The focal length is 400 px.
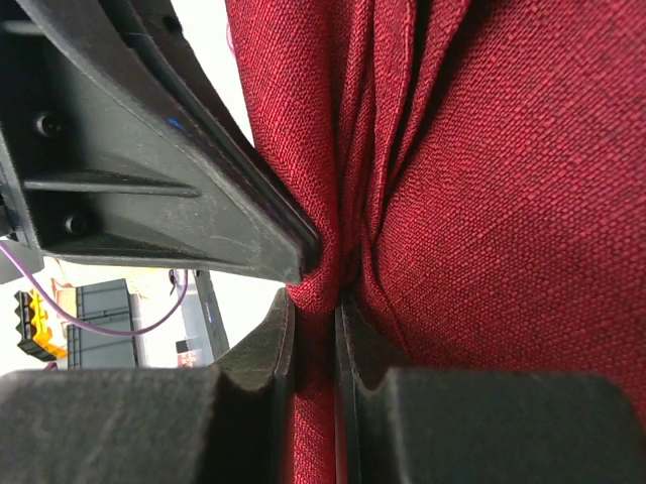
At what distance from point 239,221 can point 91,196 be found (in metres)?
0.053

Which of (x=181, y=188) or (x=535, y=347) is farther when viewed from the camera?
(x=181, y=188)

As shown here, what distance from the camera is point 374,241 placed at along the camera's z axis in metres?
0.120

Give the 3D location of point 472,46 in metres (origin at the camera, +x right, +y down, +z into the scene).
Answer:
(0.030, -0.041, 0.080)

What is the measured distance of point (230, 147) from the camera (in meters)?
0.109

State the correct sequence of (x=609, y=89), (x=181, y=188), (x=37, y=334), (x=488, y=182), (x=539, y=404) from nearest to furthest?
(x=539, y=404) → (x=609, y=89) → (x=488, y=182) → (x=181, y=188) → (x=37, y=334)

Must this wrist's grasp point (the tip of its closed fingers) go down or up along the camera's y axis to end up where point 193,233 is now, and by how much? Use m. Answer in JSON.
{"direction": "up", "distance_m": 0.023}

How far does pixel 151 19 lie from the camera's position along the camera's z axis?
4.40 inches

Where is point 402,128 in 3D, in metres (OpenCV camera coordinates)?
(0.020, -0.029, 0.098)

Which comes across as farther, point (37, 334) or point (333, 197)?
point (37, 334)

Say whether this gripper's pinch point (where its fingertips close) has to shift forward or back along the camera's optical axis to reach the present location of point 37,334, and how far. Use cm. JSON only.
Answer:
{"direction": "forward", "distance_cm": 199.2}

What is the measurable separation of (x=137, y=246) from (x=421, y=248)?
8.5 centimetres

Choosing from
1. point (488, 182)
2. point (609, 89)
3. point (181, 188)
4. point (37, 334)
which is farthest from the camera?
point (37, 334)

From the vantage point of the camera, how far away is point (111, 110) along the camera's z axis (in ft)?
0.348

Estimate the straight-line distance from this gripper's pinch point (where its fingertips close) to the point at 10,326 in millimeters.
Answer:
2671

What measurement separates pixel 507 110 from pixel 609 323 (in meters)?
0.042

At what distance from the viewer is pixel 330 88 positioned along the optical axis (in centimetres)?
10.4

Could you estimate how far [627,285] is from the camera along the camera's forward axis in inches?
2.44

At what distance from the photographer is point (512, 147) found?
0.076m

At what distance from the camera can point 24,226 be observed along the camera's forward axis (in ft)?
0.384

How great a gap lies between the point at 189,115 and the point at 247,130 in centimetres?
14.2

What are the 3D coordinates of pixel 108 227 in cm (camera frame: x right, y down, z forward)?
(-6.9, -0.6, 12.7)

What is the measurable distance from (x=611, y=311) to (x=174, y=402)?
0.068 m

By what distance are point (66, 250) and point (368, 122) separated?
0.098 m

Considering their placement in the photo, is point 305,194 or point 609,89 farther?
point 305,194

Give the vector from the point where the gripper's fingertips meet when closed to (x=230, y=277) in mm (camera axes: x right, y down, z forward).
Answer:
(-81, 9, 203)

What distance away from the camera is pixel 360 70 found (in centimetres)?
9.9
